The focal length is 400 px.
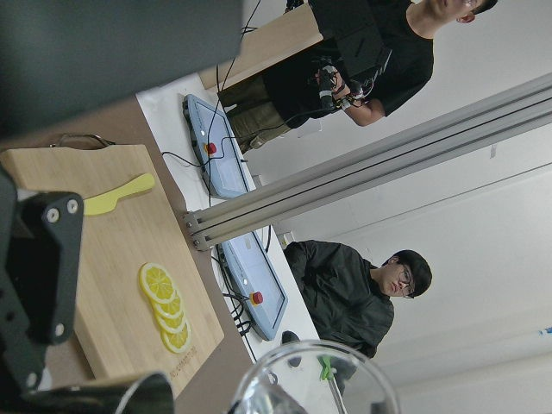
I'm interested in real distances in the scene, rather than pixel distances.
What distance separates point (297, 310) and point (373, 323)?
59.8 cm

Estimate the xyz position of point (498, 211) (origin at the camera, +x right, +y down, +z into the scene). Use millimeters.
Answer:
(1321, 36, 2372)

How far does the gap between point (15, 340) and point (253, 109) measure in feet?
5.16

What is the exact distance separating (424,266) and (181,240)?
1.43 m

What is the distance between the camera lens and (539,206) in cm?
231.1

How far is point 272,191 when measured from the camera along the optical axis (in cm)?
62.2

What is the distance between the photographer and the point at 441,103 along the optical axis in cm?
233.8

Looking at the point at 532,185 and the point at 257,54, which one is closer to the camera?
the point at 257,54

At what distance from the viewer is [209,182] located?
1.00m

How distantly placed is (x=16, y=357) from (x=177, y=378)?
0.41 m

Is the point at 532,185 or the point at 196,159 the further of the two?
the point at 532,185

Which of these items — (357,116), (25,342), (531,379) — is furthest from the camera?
(531,379)

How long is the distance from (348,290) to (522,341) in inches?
46.96

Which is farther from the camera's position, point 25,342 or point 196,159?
point 196,159

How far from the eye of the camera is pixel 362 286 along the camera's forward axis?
179.0 centimetres

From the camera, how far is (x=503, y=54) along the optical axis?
2.21m

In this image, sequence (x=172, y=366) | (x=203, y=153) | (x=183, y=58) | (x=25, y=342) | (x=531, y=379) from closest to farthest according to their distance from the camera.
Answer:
(x=183, y=58)
(x=25, y=342)
(x=172, y=366)
(x=203, y=153)
(x=531, y=379)

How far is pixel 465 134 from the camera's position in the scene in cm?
54.6

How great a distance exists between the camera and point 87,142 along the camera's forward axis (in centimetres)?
51.9

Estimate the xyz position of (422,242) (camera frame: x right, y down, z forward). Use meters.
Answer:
(0.919, 0.235, 2.525)

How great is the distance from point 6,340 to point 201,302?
49.0 centimetres

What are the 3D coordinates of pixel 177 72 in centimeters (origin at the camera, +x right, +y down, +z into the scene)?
(-2.1, -2.8, 8.4)

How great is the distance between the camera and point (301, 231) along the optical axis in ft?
8.87
